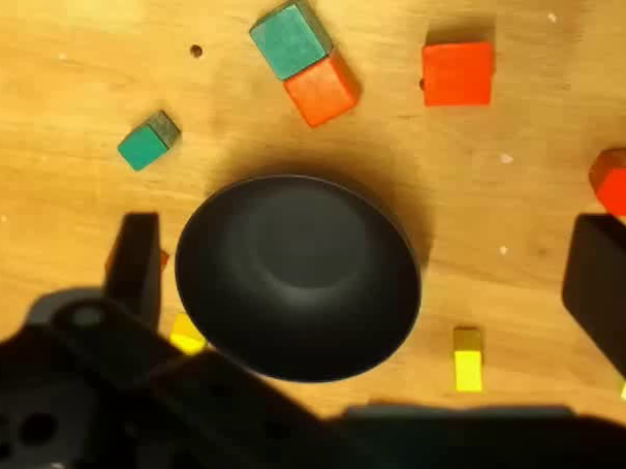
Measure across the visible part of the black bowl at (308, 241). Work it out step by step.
Physical size ~ 17.6 cm
Edge pixels: (187, 223), (408, 334)
Size in the image = sqrt((408 - 187)**2 + (334 - 223)**2) = 247 px
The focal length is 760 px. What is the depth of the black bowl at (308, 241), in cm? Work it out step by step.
Depth = focal length * physical size / size in the image = 760 * 17.6 / 247 = 54.2 cm
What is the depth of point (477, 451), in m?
0.089
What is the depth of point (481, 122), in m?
0.513
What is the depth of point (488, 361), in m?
0.593
